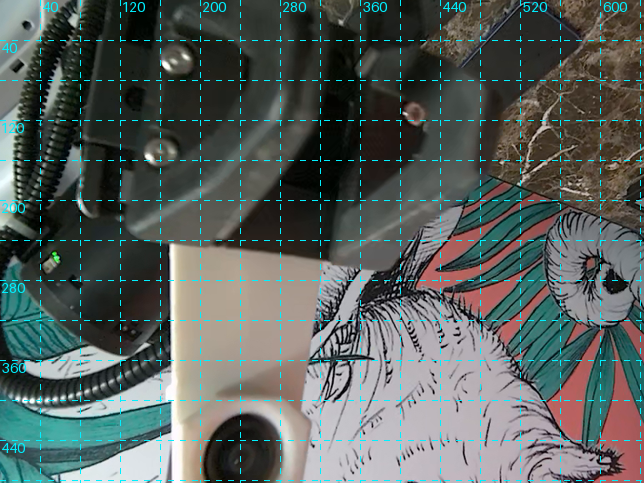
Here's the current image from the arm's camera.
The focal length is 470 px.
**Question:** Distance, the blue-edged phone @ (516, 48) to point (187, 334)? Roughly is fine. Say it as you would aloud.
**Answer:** forty-two centimetres

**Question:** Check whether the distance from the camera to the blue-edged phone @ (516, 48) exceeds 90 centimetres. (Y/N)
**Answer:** N

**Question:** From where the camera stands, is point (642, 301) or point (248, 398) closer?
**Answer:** point (248, 398)

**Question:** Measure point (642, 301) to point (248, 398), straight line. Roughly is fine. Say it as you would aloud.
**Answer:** seventy-four centimetres

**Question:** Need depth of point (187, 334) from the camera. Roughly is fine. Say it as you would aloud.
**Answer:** fifteen centimetres

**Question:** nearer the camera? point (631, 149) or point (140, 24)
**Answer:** point (140, 24)

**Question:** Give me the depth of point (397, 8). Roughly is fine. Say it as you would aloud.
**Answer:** eight centimetres

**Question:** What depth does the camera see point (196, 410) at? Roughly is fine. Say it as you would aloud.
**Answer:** fourteen centimetres

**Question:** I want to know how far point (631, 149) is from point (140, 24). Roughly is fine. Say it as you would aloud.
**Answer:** fifty-five centimetres

